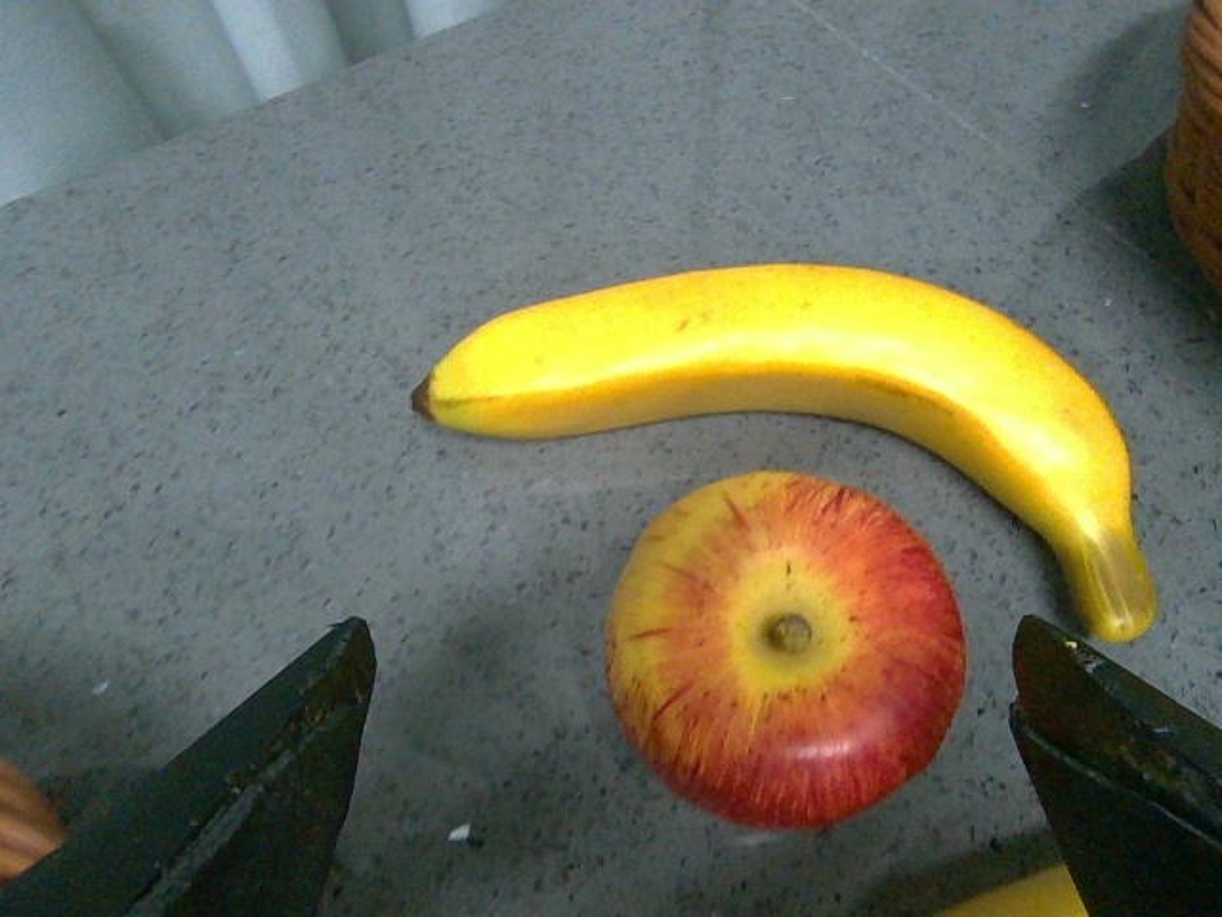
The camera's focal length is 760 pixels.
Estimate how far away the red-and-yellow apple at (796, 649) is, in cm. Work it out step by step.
Physical size ~ 6.4 cm
Edge pixels: (606, 649), (963, 649)
Size in the image = 963 - 606 = 357 px
Depth = focal length * physical size / size in the image = 760 * 6.4 / 357 = 13.6 cm
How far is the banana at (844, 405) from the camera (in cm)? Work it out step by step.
Physical size ~ 15.8 cm
Edge pixels: (535, 305), (1129, 498)
Size in the image = sqrt((1129 - 535)**2 + (498 - 305)**2) = 625 px
Depth = focal length * physical size / size in the image = 760 * 15.8 / 625 = 19.2 cm
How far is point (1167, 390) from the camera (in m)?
0.225
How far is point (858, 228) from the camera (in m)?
0.263
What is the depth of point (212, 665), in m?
0.195
